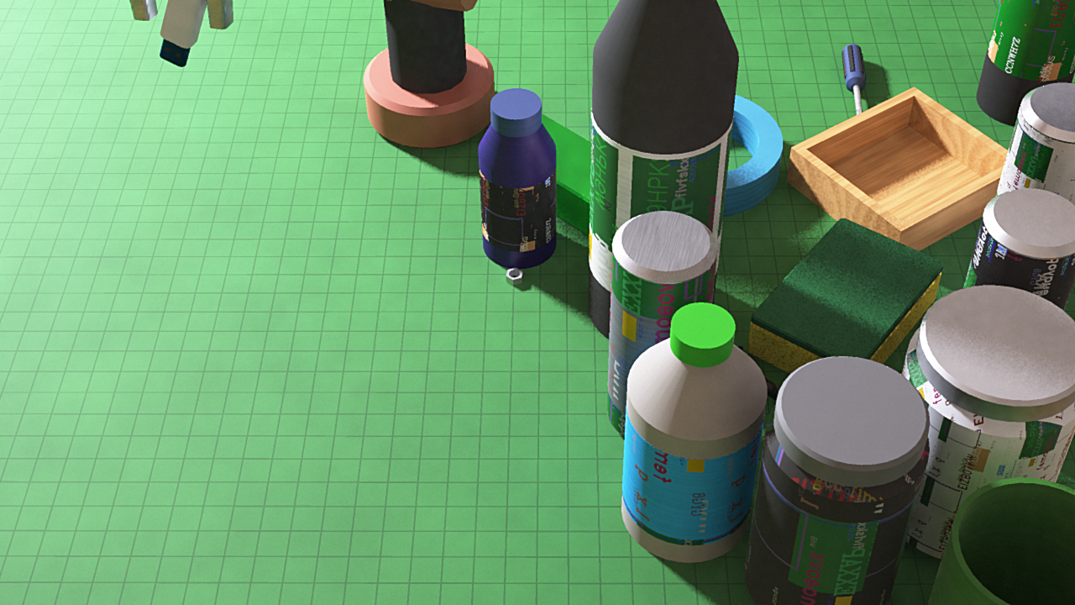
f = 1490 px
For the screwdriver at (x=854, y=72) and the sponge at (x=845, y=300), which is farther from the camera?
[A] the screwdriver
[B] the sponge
A
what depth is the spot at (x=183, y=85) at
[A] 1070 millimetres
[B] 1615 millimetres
A
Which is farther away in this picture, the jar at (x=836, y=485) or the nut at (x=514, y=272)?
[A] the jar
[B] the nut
B
